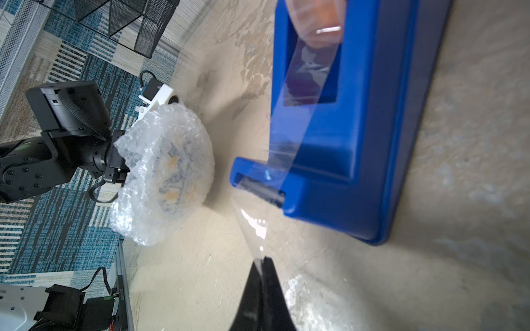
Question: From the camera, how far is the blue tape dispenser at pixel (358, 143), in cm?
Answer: Depth: 6.8 centimetres.

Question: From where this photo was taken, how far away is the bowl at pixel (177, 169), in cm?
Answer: Roughly 18.1 centimetres from the viewpoint.

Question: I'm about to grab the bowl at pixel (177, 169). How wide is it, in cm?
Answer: Around 8.5 centimetres across.

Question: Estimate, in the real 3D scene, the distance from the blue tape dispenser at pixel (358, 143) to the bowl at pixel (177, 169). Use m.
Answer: I get 0.163 metres.

